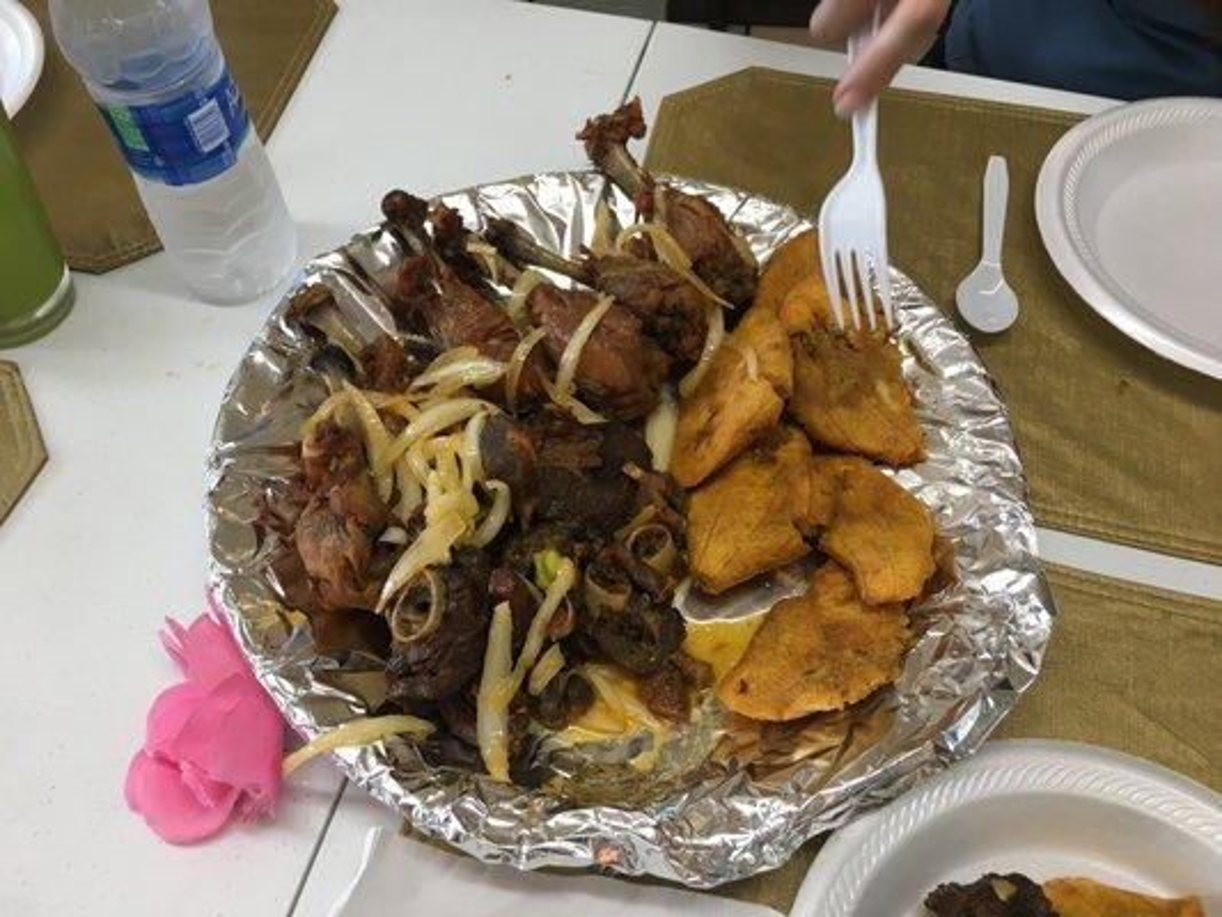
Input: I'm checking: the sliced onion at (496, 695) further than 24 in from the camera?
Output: Yes.
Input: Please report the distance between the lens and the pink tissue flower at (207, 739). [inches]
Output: Roughly 32.8 in.
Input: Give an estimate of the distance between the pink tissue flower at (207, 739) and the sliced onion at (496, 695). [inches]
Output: Roughly 5.3 in.
